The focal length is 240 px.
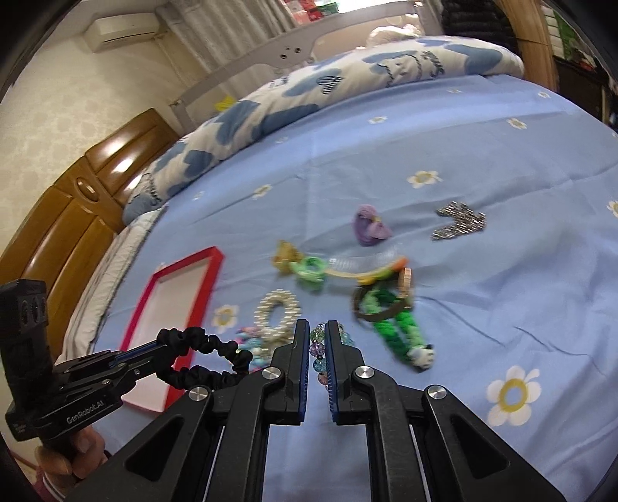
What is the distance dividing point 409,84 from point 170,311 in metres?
0.935

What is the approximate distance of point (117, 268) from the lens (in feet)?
2.018

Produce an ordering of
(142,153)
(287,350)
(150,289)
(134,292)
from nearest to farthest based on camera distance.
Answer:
(287,350) < (150,289) < (134,292) < (142,153)

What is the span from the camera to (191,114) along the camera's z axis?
4.436 feet

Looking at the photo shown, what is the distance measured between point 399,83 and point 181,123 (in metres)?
1.608

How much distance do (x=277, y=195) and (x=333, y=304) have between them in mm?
289

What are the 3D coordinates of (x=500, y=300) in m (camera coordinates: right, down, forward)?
(0.163, 0.031, 0.160)

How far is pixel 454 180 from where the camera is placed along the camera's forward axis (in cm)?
27.7

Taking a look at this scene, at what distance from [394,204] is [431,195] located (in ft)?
0.177

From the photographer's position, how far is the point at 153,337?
0.342m

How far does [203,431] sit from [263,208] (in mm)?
421

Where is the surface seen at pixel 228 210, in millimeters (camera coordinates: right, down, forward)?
(-196, -126, 511)

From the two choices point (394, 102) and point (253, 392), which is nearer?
point (253, 392)

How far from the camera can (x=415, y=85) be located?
22.73 inches

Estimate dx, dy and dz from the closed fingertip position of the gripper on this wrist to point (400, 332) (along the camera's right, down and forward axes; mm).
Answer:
(71, 20, 55)

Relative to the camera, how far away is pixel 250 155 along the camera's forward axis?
73.2 centimetres

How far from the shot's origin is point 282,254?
29.6 cm

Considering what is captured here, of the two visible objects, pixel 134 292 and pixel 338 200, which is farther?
pixel 134 292

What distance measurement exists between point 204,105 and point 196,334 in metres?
1.815

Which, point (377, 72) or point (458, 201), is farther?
point (377, 72)

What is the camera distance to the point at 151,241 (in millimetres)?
680

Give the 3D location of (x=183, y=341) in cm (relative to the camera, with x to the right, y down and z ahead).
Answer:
(-10.6, 6.1, 16.5)

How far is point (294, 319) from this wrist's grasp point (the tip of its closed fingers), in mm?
118

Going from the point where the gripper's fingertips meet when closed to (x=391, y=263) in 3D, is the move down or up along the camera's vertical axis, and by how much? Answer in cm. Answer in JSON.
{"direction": "up", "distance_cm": 3.8}

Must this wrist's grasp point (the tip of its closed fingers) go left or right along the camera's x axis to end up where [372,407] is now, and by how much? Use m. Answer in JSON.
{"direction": "right", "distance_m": 0.017}

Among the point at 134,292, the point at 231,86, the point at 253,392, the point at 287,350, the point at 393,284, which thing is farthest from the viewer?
the point at 231,86

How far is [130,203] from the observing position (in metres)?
0.861
